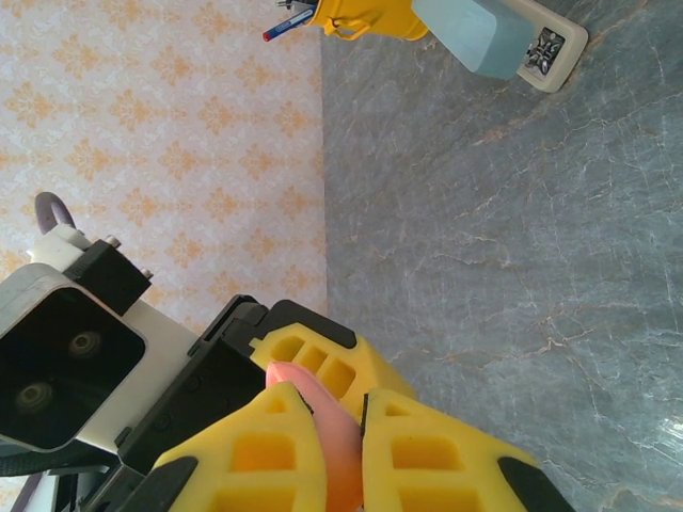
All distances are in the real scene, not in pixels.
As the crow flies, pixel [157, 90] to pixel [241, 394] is 605 millimeters.
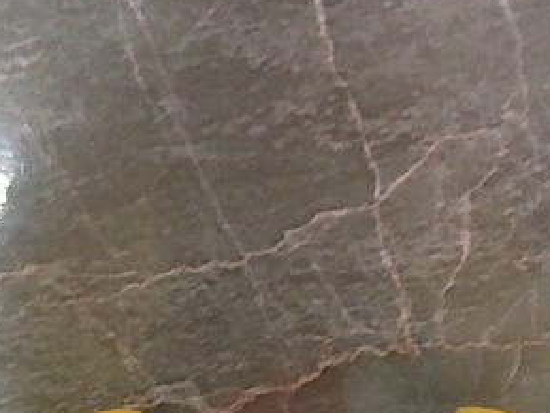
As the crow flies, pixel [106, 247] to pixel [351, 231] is 28 millimeters.
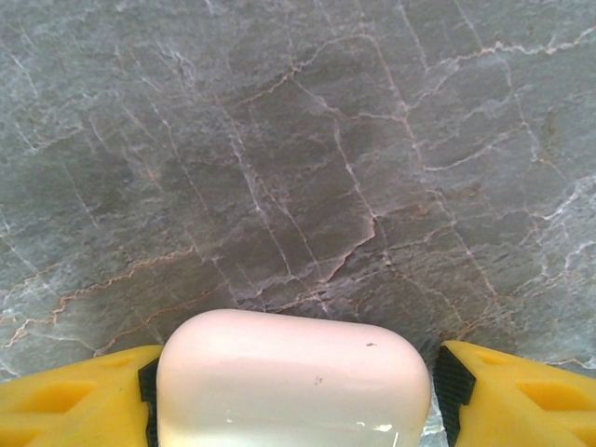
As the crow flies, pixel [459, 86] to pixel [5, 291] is 114 millimeters.
